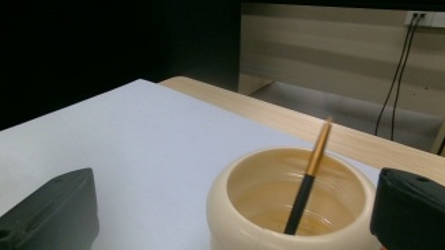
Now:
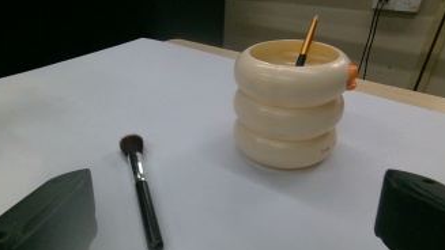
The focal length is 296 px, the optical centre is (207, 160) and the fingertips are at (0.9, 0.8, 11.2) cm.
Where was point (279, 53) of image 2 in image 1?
[277, 164]
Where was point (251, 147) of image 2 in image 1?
out of view
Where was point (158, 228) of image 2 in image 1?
out of view
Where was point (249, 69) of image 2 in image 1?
[224, 219]
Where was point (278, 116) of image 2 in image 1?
out of view
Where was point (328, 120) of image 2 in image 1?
out of view
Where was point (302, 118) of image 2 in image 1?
out of view
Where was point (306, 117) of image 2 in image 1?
out of view
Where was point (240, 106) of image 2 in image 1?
out of view
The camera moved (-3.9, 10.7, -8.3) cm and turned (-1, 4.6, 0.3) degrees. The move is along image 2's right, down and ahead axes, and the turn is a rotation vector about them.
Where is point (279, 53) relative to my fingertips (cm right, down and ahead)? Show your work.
In image 1: (277, 164)
Lens distortion: small
With the camera's turn undone = (277, 164) rotated by (1, -4.6, -0.3) degrees = (252, 159)
Disparity in y = 159 - 53 = 106 px
Pixels from centre = 159 - 160 = -1 px
Depth = (focal length × move down - pixels from centre × move ahead) / disparity = (296 × 10.7 - (-1) × (-8.3)) / 106 = (3167.2 - 8.3) / 106 = 3158.9 / 106 = 29.8 cm
Right of the camera = (x - centre x) × depth / focal length = (279 - 207) × 29.8 / 296 = 7.2 cm
Down from the camera = (y - centre y) × depth / focal length = (53 - 160) × 29.8 / 296 = -10.8 cm
Offset = (right, down, depth) - fingertips = (7.2, -10.8, 29.8) - (0.9, 0.8, 11.2) = (6.3, -11.6, 18.6) cm
Would the fingertips close on that exact spot? no
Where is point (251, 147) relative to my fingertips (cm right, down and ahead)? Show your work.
In image 1: out of view, so can't triangulate
Depth ≈ 28.1 cm
Right of the camera = (x - centre x) × depth / focal length = (251 - 207) × 28.1 / 296 = 4.2 cm
Down from the camera = (y - centre y) × depth / focal length = (147 - 160) × 28.1 / 296 = -1.2 cm
Offset = (right, down, depth) - fingertips = (4.2, -1.2, 28.1) - (0.9, 0.8, 11.2) = (3.3, -2.0, 16.9) cm
Would the fingertips close on that exact spot? no
